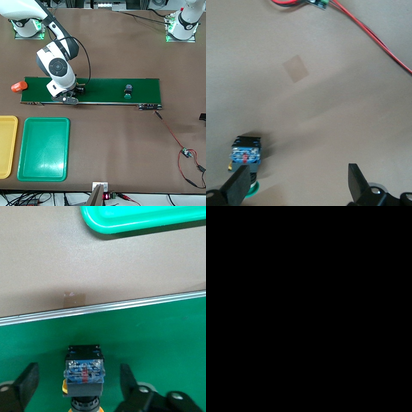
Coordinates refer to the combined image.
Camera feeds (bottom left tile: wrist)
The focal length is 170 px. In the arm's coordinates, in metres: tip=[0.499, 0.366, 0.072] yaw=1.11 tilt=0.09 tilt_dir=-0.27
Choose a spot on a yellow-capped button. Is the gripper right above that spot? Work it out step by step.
Yellow-capped button: pixel (83, 371)
Where the gripper would land: (80, 370)
Offset right in the image ≈ 0.004 m
Offset up in the image ≈ 0.013 m
Image right, in the arm's axes = (cos(yaw), sin(yaw)) = (cos(1.11), sin(1.11)) = (0.445, 0.896)
Image up, in the arm's axes = (-sin(yaw), cos(yaw)) = (-0.896, 0.445)
Move = offset right · image right + offset up · image up = 0.004 · (0.445, 0.896) + 0.013 · (-0.896, 0.445) = (-0.010, 0.009) m
New position = tip + move = (0.499, 0.366) + (-0.010, 0.009) = (0.489, 0.375) m
Length of the move = √((-0.010)² + 0.009²) = 0.013 m
Lined up (within 0.02 m)? 0.013 < 0.02, so yes
